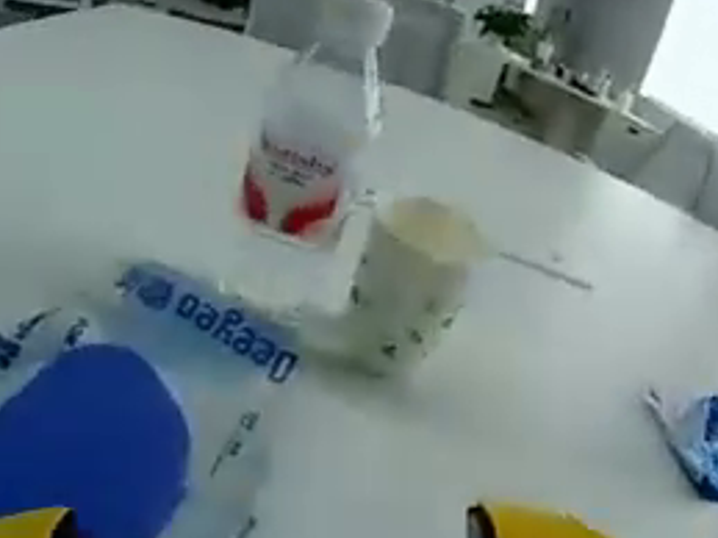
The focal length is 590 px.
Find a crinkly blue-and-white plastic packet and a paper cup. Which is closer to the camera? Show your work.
Crinkly blue-and-white plastic packet: at (153, 386), depth ≈ 22.3 cm
Paper cup: at (425, 248), depth ≈ 26.9 cm
Compare the depths: 22.3 < 26.9
Closer to the camera: crinkly blue-and-white plastic packet
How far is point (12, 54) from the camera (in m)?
0.608
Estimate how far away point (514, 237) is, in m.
0.546
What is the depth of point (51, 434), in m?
0.191
